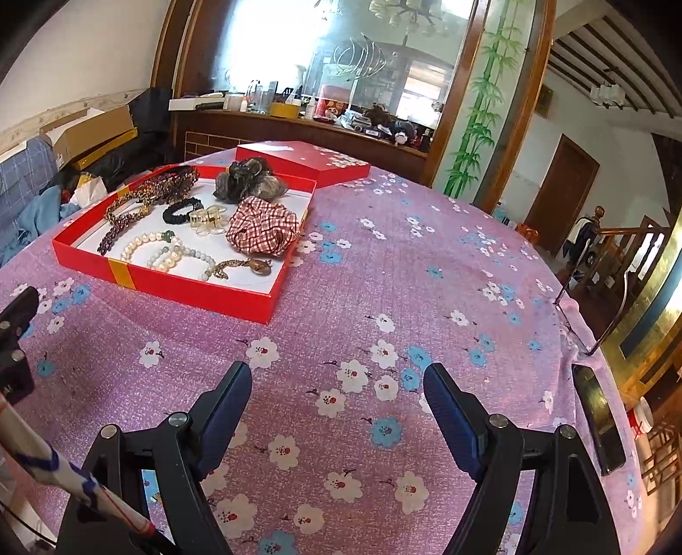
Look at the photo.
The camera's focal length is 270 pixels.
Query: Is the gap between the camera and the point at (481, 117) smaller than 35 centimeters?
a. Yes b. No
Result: b. No
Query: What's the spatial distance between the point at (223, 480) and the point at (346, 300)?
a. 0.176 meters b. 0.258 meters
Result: a. 0.176 meters
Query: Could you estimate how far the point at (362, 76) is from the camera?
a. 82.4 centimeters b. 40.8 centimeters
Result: a. 82.4 centimeters
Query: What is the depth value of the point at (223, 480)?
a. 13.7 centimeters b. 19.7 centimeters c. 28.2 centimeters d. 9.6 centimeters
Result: d. 9.6 centimeters
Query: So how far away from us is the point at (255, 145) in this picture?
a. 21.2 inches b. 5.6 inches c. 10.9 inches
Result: a. 21.2 inches
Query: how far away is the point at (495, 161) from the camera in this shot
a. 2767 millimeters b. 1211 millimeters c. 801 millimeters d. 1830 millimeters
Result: c. 801 millimeters
